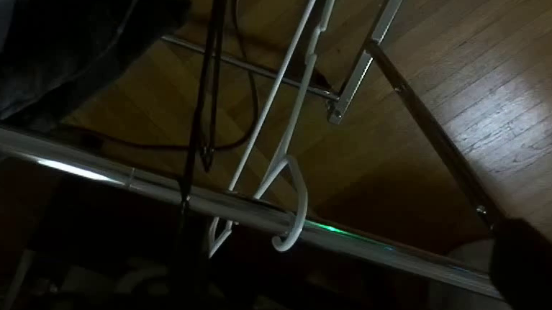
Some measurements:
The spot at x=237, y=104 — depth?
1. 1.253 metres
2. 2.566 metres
1
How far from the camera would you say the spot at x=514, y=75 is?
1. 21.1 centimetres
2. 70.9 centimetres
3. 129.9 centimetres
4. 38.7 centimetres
3
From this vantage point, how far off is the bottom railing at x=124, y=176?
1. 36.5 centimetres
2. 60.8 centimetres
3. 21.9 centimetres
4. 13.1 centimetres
1
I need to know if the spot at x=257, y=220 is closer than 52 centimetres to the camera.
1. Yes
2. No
1
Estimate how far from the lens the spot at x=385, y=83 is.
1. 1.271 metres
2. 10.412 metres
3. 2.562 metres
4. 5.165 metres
1
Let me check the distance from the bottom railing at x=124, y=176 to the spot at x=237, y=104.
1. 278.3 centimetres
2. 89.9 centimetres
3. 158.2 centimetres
2
